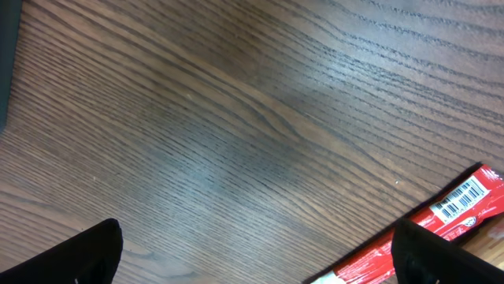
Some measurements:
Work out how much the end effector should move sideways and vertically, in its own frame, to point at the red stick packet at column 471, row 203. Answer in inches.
In the end effector's frame, pointing the fingers straight at the red stick packet at column 471, row 203 calls for a shift of 5.6 in right and 1.4 in down.
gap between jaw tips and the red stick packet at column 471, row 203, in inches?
Around 6.2 in to the red stick packet at column 471, row 203.
